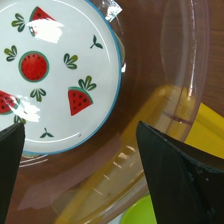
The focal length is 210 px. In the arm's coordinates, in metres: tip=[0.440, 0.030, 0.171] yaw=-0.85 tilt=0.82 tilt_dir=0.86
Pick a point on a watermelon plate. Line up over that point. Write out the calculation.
Watermelon plate: at (41, 67)
Spot straight below the gripper: (93, 110)
Gap right in the image ≈ -0.065 m
Gap up in the image ≈ 0.055 m
Image right, in the arm's axes = (cos(yaw), sin(yaw)) = (cos(-0.85), sin(-0.85)) = (0.660, -0.751)
Image up, in the arm's axes = (-sin(yaw), cos(yaw)) = (0.751, 0.660)
Move = gap right · image right + gap up · image up = -0.065 · (0.660, -0.751) + 0.055 · (0.751, 0.660) = (-0.002, 0.085) m
New position = tip + move = (0.440, 0.030) + (-0.002, 0.085) = (0.438, 0.115) m
Distance to move = √((-0.002)² + 0.085²) = 0.085 m
Lined up to begin with (within 0.02 m)? 0.085 ≥ 0.02, so no
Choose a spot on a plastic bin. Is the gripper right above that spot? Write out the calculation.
Plastic bin: at (192, 51)
Spot straight below the gripper: (93, 110)
Gap right in the image ≈ 0.130 m
Gap up in the image ≈ 0.076 m
Image right, in the arm's axes = (cos(yaw), sin(yaw)) = (cos(-0.85), sin(-0.85)) = (0.660, -0.751)
Image up, in the arm's axes = (-sin(yaw), cos(yaw)) = (0.751, 0.660)
Move = gap right · image right + gap up · image up = 0.130 · (0.660, -0.751) + 0.076 · (0.751, 0.660) = (0.143, -0.047) m
New position = tip + move = (0.440, 0.030) + (0.143, -0.047) = (0.583, -0.017) m
Distance to move = √(0.143² + (-0.047)²) = 0.151 m
Lined up (within 0.02 m)? 0.151 ≥ 0.02, so no
